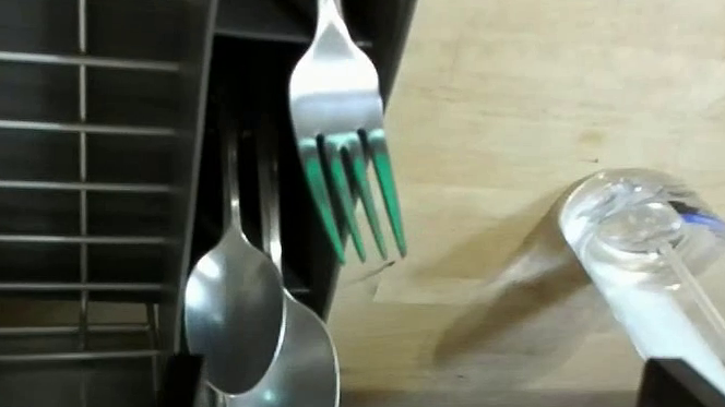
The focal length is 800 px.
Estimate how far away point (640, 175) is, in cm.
46.8
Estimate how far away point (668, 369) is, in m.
0.148
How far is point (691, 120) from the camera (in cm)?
45.2
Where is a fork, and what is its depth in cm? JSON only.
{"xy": [335, 99], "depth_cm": 21.7}
